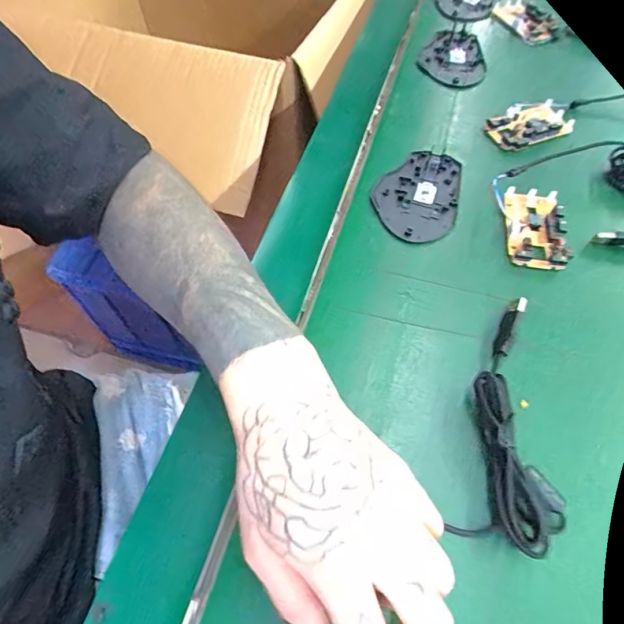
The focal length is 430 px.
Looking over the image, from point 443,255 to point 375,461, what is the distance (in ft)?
0.663

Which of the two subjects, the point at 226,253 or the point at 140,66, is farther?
the point at 140,66

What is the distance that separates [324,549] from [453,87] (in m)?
0.476

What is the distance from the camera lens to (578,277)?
34.3 cm

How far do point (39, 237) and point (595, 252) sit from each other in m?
0.428

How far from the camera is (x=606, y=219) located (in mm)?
404

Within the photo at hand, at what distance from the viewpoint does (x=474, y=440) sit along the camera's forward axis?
0.278 meters

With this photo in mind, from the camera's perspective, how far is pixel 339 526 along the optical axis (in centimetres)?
18.0

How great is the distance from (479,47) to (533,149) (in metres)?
0.188

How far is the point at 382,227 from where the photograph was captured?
363 mm

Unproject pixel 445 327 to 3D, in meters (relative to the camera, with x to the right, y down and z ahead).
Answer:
(0.099, 0.012, 0.315)

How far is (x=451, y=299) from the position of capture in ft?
1.072

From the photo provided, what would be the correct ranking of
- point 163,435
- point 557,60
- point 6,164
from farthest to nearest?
point 557,60
point 163,435
point 6,164

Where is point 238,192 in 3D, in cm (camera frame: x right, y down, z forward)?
(-8.7, -14.1, 50.2)

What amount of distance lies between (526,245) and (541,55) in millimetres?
343

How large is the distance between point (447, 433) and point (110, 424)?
0.301 meters

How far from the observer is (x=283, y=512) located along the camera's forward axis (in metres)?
0.184

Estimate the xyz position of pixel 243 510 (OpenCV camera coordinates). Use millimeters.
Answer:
(-32, 92, 197)

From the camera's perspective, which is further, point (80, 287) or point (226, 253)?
point (80, 287)

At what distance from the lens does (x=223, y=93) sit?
507mm

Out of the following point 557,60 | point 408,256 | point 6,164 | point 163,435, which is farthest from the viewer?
point 557,60

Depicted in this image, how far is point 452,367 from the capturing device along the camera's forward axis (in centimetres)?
29.7

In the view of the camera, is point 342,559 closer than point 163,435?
Yes
